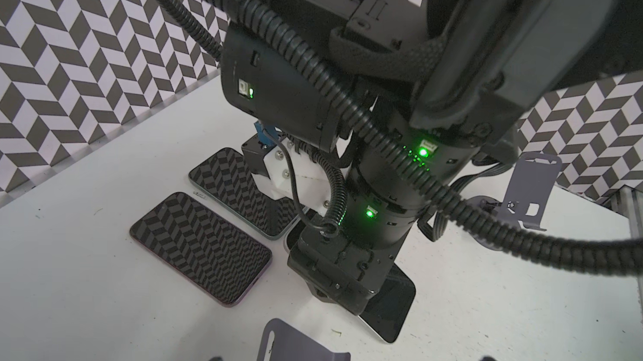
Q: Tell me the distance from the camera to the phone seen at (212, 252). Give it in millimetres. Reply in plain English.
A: In this image, the depth of the phone seen at (212, 252) is roughly 316 mm.
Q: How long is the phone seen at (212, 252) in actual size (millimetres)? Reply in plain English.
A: The longest measurement of the phone seen at (212, 252) is around 147 mm.
